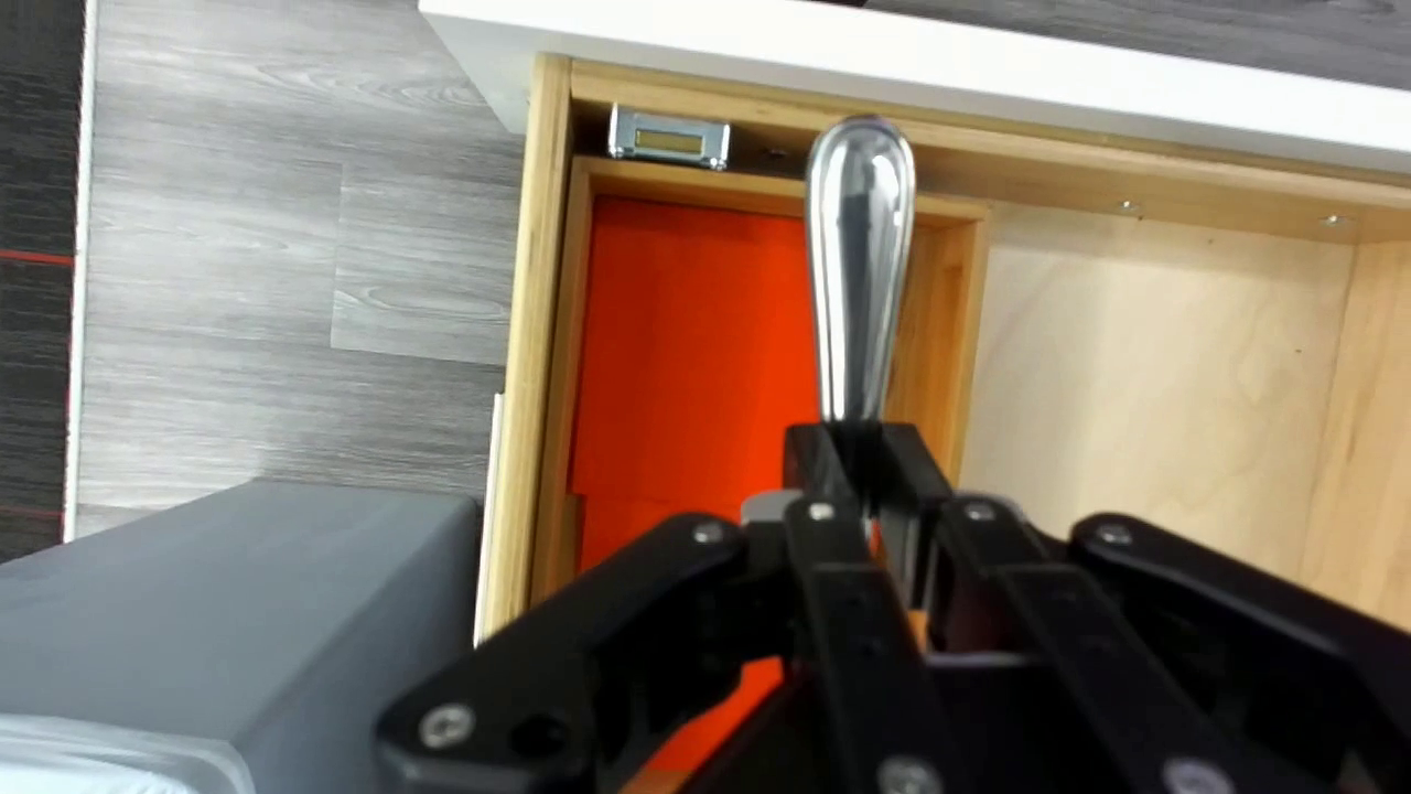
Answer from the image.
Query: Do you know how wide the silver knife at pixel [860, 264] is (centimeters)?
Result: 1.9 cm
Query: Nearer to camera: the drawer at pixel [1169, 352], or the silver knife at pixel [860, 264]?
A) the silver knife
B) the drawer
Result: A
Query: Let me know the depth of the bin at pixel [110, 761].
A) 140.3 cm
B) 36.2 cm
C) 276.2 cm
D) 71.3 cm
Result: B
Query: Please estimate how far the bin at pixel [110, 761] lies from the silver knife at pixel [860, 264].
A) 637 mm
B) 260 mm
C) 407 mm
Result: C
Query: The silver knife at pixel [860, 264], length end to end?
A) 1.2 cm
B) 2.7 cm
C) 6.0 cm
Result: C
